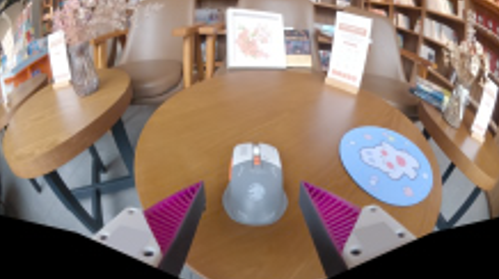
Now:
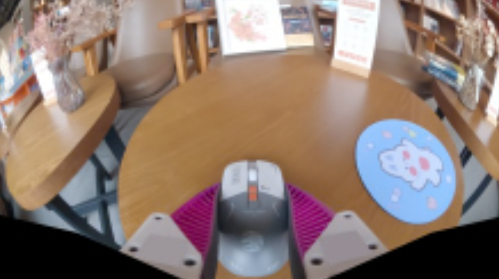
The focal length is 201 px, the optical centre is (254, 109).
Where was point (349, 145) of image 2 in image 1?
[334, 141]
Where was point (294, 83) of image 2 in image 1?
[291, 93]
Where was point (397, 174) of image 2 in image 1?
[375, 166]
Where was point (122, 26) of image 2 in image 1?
[134, 28]
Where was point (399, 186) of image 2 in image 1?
[377, 174]
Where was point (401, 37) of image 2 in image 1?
[395, 65]
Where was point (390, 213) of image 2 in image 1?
[368, 193]
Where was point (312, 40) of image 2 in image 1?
[310, 61]
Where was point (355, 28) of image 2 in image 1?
[348, 51]
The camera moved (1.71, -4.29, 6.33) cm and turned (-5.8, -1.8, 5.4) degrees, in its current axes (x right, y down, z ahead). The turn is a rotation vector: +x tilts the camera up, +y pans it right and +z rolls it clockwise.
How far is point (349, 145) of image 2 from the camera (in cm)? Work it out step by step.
Match in image 1: (334, 141)
Lens distortion: too large to triangulate
Depth ≈ 26.1 cm
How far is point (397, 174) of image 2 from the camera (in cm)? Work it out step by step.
Match in image 1: (375, 166)
Lens distortion: too large to triangulate
Depth ≈ 20.4 cm
